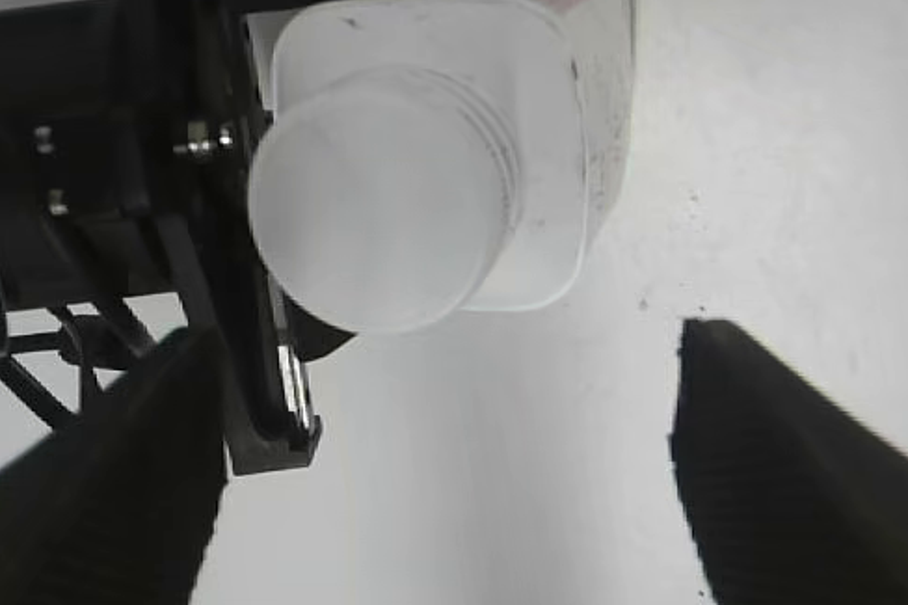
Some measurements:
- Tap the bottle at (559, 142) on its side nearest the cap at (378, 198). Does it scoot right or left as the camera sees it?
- Right
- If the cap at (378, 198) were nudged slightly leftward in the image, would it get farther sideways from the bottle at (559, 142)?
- Yes
